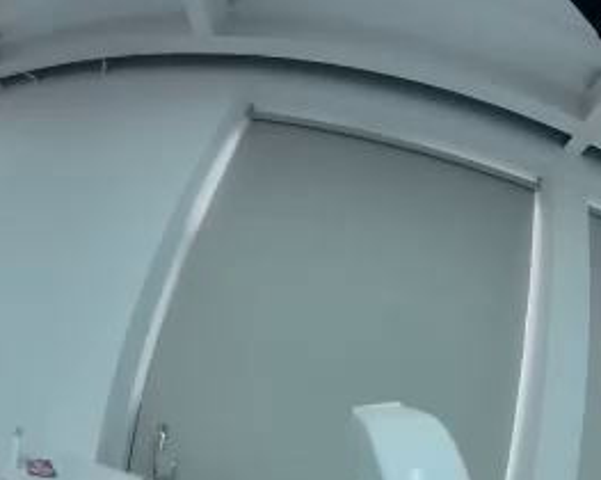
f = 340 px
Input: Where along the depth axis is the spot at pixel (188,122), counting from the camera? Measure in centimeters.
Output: approximately 180.8 centimeters
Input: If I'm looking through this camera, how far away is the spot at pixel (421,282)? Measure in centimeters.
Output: approximately 146.6 centimeters
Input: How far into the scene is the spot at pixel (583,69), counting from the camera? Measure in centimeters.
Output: approximately 147.4 centimeters
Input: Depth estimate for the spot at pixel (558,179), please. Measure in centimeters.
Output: approximately 154.7 centimeters
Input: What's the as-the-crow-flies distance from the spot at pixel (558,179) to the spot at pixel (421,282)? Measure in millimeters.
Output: approximately 960 millimeters
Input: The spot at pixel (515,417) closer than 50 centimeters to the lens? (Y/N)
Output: N
